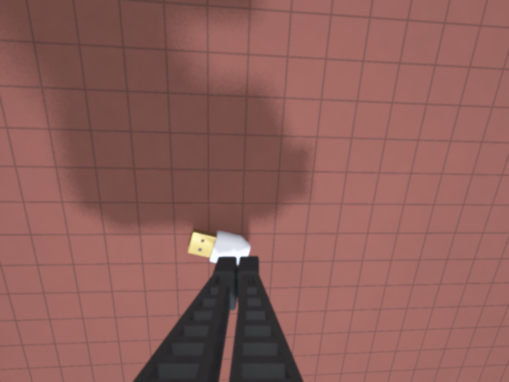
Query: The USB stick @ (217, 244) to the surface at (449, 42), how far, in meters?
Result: 0.144 m
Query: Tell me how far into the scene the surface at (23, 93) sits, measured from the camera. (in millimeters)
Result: Somewhere near 131 mm.
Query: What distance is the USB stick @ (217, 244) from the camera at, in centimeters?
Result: Roughly 15.4 cm.
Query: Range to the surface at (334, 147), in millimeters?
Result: That's 152 mm.
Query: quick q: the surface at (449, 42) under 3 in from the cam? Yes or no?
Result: no
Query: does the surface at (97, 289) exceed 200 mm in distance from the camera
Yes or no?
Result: no
